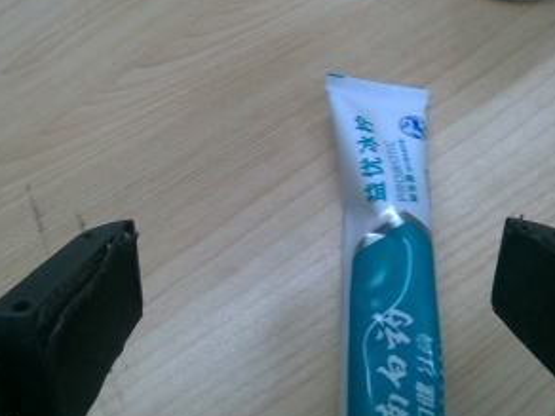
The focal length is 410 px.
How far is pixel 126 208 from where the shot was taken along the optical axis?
0.197 m

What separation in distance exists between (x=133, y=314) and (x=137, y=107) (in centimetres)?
15.1

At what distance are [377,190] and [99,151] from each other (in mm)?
143

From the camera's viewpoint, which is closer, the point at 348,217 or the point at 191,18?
the point at 348,217

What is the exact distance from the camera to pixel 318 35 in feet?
0.672

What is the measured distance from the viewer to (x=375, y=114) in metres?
0.169

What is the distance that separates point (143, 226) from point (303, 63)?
0.110m

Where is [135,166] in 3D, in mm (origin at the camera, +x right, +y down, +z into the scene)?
(-70, -21, 204)

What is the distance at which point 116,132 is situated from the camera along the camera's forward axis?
0.212 metres

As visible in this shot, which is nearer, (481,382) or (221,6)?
(481,382)

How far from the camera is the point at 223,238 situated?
0.183m

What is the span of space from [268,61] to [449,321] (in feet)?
0.473

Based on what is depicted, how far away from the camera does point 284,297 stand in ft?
0.556

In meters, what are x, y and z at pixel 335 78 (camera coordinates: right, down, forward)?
(0.024, -0.054, 0.174)

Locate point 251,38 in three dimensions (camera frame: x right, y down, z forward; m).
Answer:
(-0.013, -0.087, 0.213)

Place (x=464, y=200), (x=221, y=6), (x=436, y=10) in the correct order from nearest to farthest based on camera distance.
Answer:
(x=464, y=200) → (x=436, y=10) → (x=221, y=6)

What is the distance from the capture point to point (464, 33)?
0.621ft

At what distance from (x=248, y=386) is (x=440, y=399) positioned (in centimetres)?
7.1

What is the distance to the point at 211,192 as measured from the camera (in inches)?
7.51

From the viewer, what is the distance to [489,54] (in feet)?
0.603

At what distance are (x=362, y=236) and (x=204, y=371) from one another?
0.276 ft

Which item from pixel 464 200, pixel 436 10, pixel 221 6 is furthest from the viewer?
pixel 221 6

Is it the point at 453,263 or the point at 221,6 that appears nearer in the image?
the point at 453,263
